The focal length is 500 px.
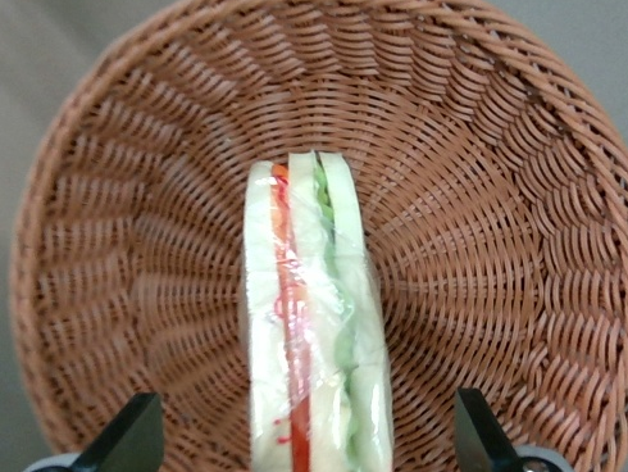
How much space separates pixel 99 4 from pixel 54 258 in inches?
5.87

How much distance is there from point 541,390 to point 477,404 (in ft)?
0.426

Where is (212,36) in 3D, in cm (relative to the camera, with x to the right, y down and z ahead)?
(-4.7, -9.2, 22.7)

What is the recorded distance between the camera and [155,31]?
22.2 centimetres

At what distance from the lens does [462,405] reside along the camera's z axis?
135mm

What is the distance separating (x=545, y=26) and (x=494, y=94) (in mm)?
68

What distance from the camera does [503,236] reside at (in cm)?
24.7

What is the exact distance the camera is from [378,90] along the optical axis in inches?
9.87

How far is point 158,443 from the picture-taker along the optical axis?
14.9 centimetres

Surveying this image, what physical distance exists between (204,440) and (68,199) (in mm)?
149

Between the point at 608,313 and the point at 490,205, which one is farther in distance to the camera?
the point at 490,205

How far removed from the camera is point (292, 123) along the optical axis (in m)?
0.257

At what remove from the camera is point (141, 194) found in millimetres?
278

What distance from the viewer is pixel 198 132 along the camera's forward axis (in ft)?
0.887

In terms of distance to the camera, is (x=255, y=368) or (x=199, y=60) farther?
(x=199, y=60)

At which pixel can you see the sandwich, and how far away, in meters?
(313,349), 0.175 meters

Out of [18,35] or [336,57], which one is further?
[18,35]

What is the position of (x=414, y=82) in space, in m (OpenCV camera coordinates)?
(0.050, -0.077, 0.244)
